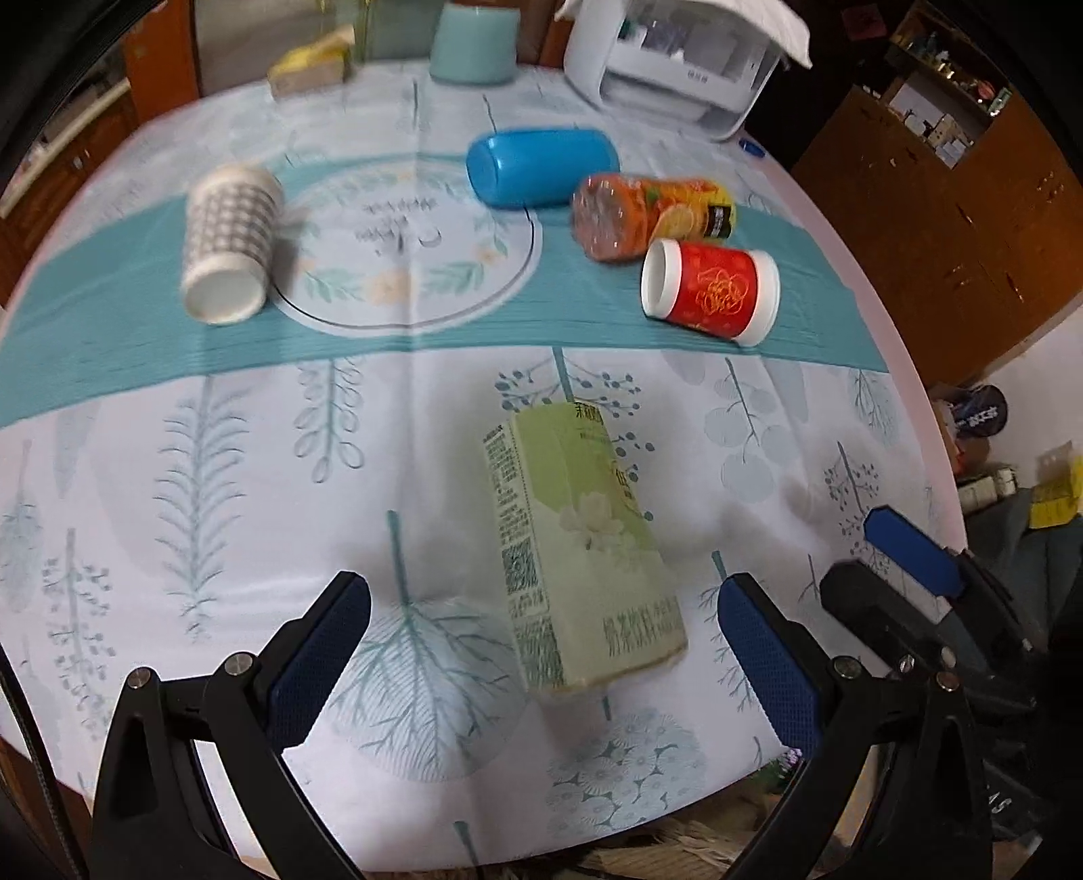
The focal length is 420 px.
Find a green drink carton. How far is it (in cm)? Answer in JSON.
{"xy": [583, 542], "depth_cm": 13.3}
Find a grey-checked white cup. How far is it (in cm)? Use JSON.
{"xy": [231, 251], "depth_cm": 15.5}
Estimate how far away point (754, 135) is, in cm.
144.3
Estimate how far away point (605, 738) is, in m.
0.165
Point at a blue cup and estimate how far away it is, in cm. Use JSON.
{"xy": [542, 166], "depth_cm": 24.0}
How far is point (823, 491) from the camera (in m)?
0.248
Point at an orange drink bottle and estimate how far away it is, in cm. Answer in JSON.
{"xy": [650, 214], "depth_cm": 22.9}
